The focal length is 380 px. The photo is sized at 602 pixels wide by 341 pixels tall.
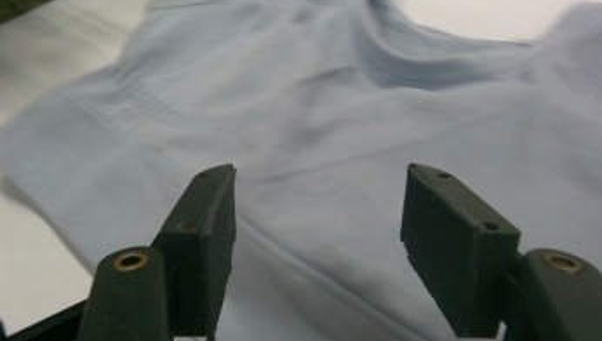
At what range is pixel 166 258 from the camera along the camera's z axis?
0.071 meters

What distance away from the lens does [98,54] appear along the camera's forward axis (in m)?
0.294

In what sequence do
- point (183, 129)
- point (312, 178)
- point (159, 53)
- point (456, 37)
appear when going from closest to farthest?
point (312, 178)
point (183, 129)
point (159, 53)
point (456, 37)

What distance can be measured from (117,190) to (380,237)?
14.5cm

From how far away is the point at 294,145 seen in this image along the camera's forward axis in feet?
0.675

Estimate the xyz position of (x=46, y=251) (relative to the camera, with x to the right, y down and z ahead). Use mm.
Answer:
(-132, 42, 189)

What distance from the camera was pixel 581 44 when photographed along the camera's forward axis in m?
0.267

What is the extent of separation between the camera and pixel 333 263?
0.160 metres

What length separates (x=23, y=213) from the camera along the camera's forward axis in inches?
8.05

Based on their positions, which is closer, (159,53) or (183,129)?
(183,129)

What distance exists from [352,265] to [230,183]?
0.078m

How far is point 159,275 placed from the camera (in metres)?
0.061

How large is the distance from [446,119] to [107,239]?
19.2 cm

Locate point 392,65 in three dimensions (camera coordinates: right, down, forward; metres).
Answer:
(0.059, -0.069, 0.249)

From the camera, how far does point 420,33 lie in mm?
290

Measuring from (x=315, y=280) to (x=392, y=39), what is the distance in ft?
0.668

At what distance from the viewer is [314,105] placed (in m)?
0.225

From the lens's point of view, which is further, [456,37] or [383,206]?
[456,37]

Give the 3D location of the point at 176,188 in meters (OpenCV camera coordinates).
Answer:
(-0.067, 0.010, 0.200)

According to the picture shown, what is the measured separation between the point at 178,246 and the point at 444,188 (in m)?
0.060

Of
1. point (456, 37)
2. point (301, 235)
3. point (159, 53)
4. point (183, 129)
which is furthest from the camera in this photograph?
point (456, 37)

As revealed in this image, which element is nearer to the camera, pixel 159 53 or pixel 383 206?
pixel 383 206

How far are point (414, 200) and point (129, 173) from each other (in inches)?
6.66
